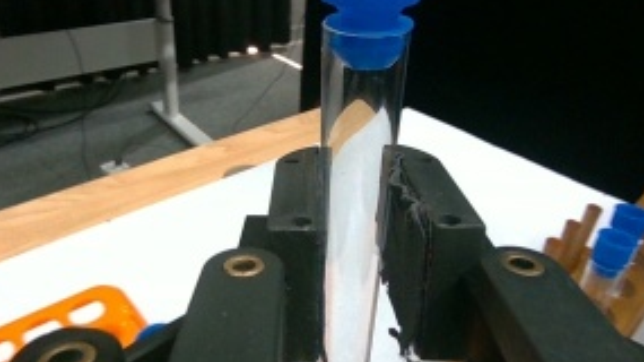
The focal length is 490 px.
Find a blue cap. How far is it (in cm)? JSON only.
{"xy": [615, 245], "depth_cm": 21.9}
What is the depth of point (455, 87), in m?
1.226
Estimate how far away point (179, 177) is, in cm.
50.4
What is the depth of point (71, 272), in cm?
35.1
